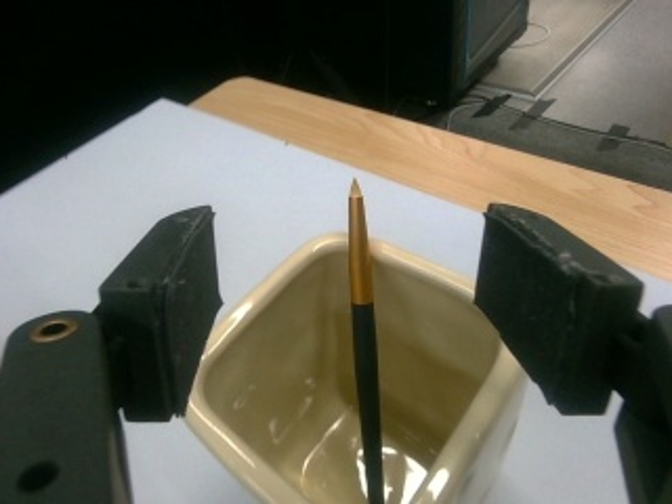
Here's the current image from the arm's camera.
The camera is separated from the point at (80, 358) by 6.3 centimetres.
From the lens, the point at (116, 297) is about 6.9 centimetres away.
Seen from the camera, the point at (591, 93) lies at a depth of 161.4 centimetres.
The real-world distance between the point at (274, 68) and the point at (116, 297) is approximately 149.8 centimetres.
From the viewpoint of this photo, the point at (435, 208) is 31.9 centimetres away.
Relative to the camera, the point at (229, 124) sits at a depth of 43.9 centimetres.
